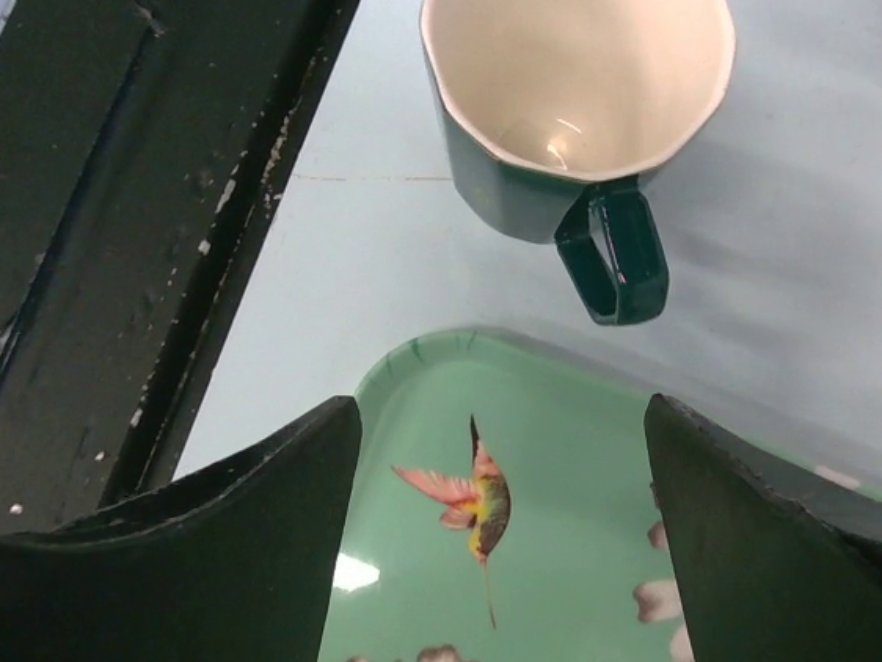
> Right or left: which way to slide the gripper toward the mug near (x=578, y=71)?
Right, as far as I can tell.
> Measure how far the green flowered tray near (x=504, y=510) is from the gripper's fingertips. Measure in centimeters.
I'd put it at 11.7 cm.
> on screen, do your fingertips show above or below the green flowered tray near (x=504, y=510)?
The fingertips appear above the green flowered tray near (x=504, y=510) in the photo.
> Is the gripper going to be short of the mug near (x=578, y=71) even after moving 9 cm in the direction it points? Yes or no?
Yes
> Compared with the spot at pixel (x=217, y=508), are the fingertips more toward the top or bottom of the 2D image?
The fingertips are closer to the top edge than the spot at pixel (x=217, y=508).
